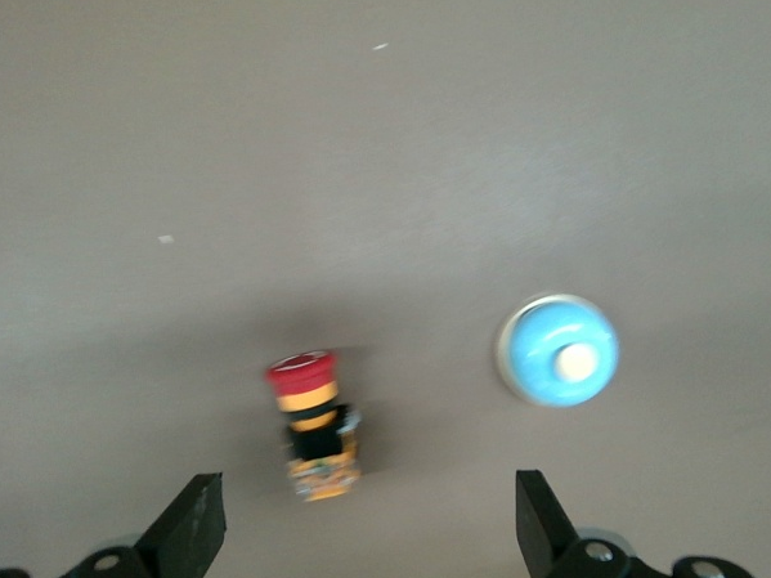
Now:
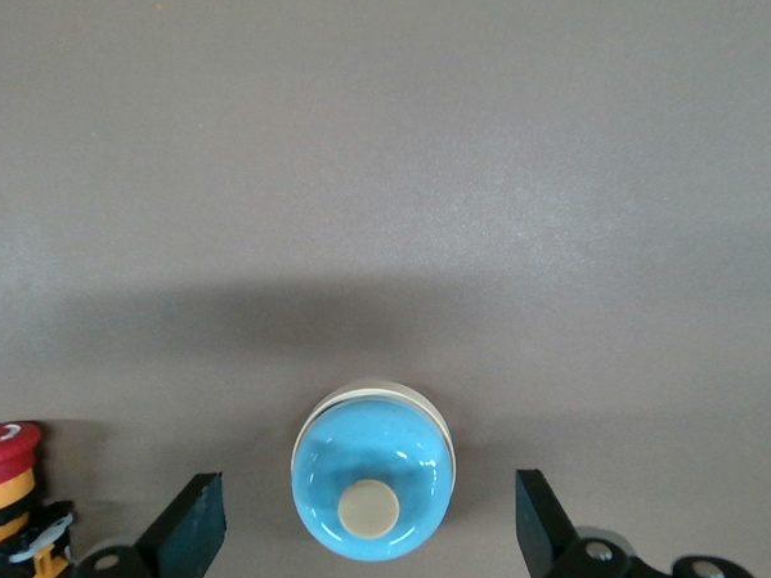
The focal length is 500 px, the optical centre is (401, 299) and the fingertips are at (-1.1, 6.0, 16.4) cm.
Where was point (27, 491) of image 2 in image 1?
[330, 395]
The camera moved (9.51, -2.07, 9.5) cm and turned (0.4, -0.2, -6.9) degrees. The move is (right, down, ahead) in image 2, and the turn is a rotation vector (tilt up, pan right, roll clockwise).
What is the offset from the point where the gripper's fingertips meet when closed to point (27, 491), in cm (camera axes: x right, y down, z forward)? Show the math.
Match in image 1: (330, 395)
Lens distortion: small
With the camera's turn undone = (330, 395) rotated by (-0.4, 0.2, 6.9) degrees = (320, 389)
Disparity in x = 320 − 27 = 293 px
Pixels from centre = 320 − 401 = -81 px
Depth = (focal length × move right − pixels from centre × move ahead) ÷ disparity = (500 × 9.51 − (-81) × 9.5) ÷ 293 = (4755 − (-769.5)) ÷ 293 = 5524.5 ÷ 293 = 18.9 cm
Right of the camera ≈ -14.3 cm
Down from the camera ≈ 7.3 cm
From the fingertips = (right, down, depth) − fingertips = (-14.3, 7.3, 18.9) − (-1.1, 6.0, 16.4) = (-13.2, 1.3, 2.5) cm
Would the fingertips close on that exact spot? no
